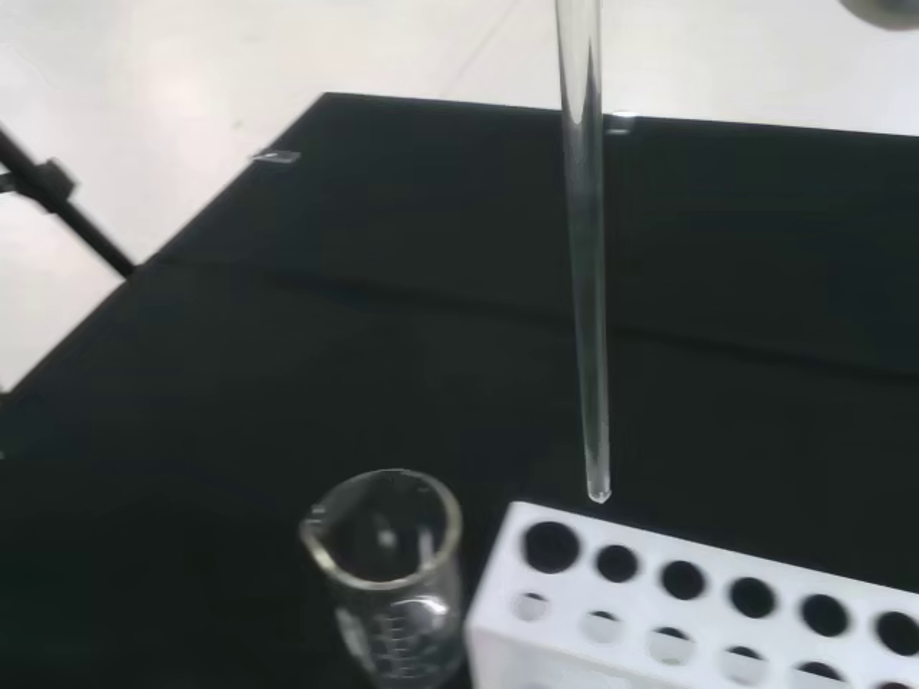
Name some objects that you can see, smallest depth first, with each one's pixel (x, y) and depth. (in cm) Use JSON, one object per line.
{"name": "clear glass beaker", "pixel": [386, 541], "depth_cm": 44.4}
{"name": "black tripod", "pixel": [46, 184], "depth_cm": 71.5}

